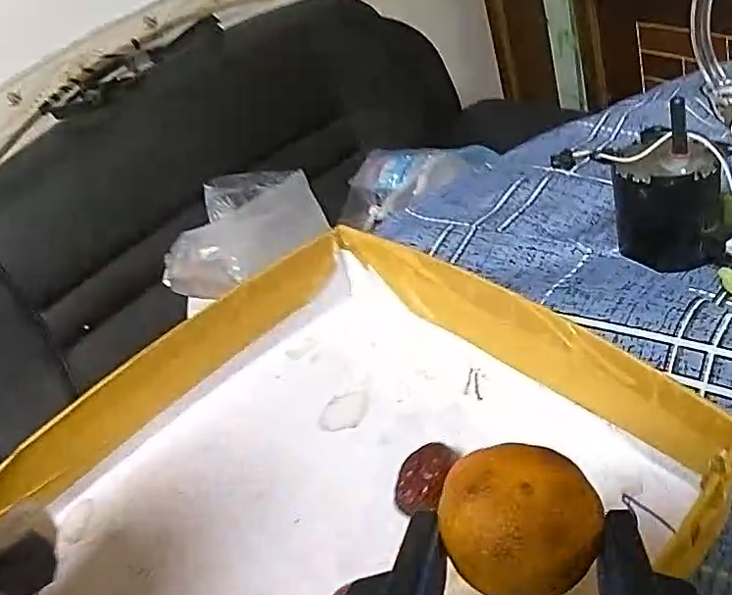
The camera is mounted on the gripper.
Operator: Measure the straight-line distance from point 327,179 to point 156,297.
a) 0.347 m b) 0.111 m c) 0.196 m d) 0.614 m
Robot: a) 0.347 m
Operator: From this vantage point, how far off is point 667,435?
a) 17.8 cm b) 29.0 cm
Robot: a) 17.8 cm
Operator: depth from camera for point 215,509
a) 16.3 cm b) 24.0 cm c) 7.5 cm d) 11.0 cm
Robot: b) 24.0 cm
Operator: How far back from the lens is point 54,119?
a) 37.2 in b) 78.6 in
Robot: a) 37.2 in
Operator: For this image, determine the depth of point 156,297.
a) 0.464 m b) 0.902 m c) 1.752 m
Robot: b) 0.902 m
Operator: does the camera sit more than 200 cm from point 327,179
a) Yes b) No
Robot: b) No
